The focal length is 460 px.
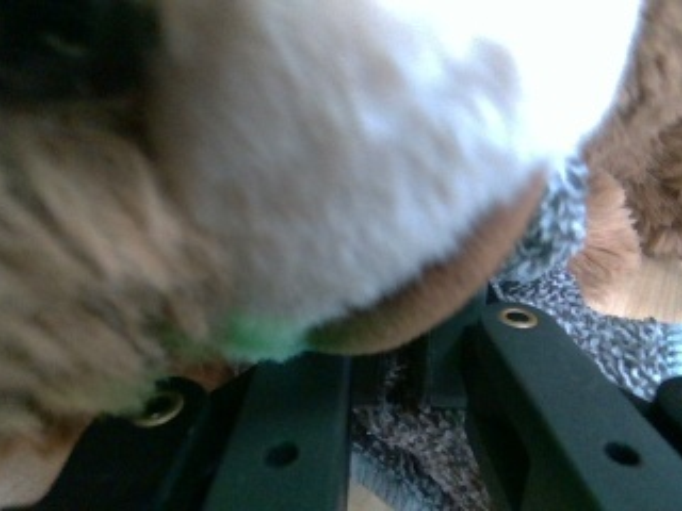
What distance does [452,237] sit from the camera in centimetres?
6.4

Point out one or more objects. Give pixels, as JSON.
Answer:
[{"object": "grey knit", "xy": [591, 341]}]

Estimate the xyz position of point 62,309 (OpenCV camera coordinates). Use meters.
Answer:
(-0.034, 0.007, 0.058)

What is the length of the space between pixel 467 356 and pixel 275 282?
1.71 inches

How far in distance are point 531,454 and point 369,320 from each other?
0.093ft

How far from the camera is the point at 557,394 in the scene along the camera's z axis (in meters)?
0.06

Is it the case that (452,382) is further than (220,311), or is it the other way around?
(452,382)

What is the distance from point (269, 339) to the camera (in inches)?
2.76

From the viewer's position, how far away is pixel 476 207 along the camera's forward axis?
63 millimetres

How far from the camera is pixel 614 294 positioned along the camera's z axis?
0.17 meters

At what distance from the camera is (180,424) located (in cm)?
6.3

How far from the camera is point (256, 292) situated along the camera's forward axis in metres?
0.06

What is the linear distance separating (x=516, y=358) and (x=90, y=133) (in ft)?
0.21

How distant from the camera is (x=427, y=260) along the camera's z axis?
0.07m

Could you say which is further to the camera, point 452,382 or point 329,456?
point 452,382

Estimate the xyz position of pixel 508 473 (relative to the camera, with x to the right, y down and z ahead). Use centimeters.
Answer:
(2.6, 3.4, 7.0)

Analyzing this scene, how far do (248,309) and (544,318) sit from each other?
0.05m
